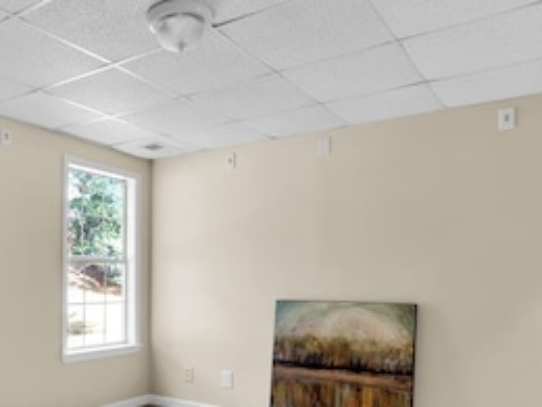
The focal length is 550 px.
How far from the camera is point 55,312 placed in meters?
4.18

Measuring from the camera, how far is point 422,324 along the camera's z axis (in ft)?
13.6

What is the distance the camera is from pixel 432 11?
9.23ft

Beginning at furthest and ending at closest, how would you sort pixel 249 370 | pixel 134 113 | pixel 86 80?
pixel 249 370 → pixel 134 113 → pixel 86 80

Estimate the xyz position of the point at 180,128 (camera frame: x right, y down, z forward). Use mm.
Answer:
(-753, -574, 4380)

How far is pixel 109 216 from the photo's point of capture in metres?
5.05

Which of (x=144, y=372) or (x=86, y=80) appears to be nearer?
(x=86, y=80)

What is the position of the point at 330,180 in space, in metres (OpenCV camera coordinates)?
(0.42, -0.15, 4.58)

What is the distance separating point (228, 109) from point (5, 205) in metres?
1.80

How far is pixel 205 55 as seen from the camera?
3088 mm

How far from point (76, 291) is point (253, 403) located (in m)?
1.85

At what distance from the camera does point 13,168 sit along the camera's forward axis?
3962mm

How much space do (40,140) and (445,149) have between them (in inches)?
119

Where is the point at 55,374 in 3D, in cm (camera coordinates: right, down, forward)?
(-178, 141, 412)

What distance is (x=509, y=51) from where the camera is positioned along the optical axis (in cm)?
331

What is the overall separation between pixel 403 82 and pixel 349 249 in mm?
1350

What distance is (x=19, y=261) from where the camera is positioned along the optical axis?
3.93 meters

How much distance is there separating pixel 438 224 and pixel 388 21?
69.6 inches

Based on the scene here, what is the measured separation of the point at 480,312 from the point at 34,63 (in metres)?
3.27

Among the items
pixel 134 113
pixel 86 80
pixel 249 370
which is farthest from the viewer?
pixel 249 370

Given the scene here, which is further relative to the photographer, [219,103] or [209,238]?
[209,238]

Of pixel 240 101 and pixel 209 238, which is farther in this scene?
pixel 209 238

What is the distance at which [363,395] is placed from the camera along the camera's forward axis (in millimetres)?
4129
